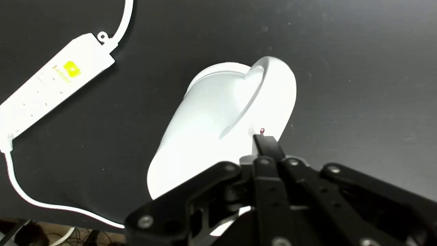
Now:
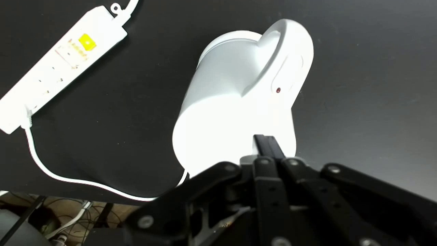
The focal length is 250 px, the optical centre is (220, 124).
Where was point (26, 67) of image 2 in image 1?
[11, 90]
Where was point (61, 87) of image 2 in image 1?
[45, 112]
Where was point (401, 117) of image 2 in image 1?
[396, 154]
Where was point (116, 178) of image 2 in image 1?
[101, 205]
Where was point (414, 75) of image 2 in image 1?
[408, 113]
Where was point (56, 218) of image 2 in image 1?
[44, 236]
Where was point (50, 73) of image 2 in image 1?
[34, 97]
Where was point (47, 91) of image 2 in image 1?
[31, 115]
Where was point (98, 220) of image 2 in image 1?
[87, 240]
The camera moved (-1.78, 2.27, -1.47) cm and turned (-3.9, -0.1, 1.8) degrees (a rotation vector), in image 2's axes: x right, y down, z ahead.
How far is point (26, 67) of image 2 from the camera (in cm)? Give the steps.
Same point in image 1: (11, 90)
Lens distortion: small
Corrected for the turn = (11, 90) rotated by (3.9, 0.1, -1.8) degrees = (8, 79)
Shift in x = 8 - 26 = -18 px
Pixels from centre = 8 - 220 = -212 px
Depth = (focal length * move right - pixels from centre * move ahead) / shift = (250 * (-1.78) - (-212) * (-1.47)) / (-18) = (-445 - 311.64) / (-18) = -756.64 / (-18) = 42.0 cm
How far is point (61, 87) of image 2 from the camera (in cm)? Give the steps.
Same point in image 1: (45, 112)
Lens distortion: small
Corrected for the turn = (45, 112) rotated by (3.9, 0.1, -1.8) degrees = (44, 100)
Shift in x = 44 - 61 = -17 px
Pixels from centre = 44 - 220 = -176 px
Depth = (focal length * move right - pixels from centre * move ahead) / shift = (250 * (-1.78) - (-176) * (-1.47)) / (-17) = (-445 - 258.72) / (-17) = -703.72 / (-17) = 41.4 cm
